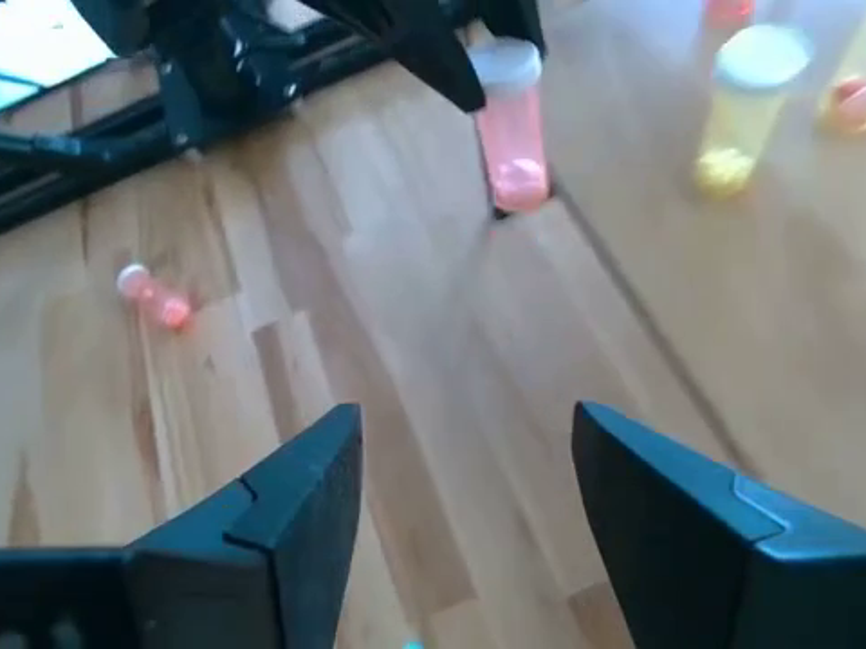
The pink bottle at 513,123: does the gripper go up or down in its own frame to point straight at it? Up
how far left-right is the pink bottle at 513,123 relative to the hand Right 2.3cm
